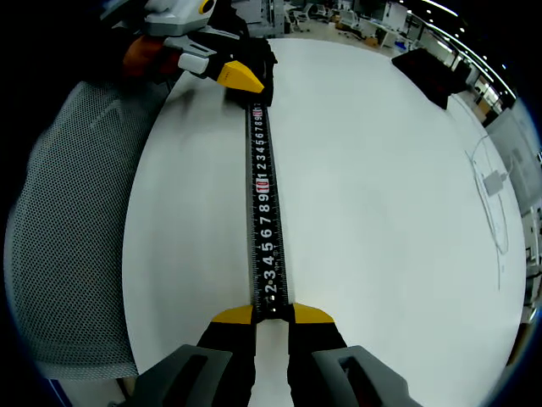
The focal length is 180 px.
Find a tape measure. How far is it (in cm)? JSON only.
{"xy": [266, 243], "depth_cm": 11.9}
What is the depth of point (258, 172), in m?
0.142
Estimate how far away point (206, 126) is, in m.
0.181
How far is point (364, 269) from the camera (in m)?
0.128
